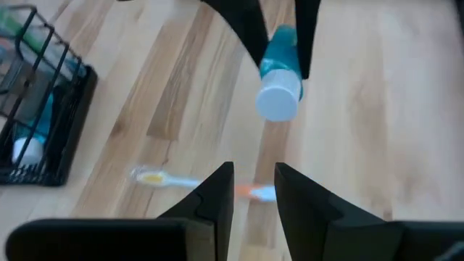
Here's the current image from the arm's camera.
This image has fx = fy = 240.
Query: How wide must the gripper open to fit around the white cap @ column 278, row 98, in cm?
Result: 2.1 cm
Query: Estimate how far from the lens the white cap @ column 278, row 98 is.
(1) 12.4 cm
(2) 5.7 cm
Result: (1)
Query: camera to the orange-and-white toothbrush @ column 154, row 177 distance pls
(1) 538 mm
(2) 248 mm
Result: (2)
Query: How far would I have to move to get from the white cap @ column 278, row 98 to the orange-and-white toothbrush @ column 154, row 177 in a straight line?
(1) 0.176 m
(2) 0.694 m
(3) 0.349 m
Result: (1)
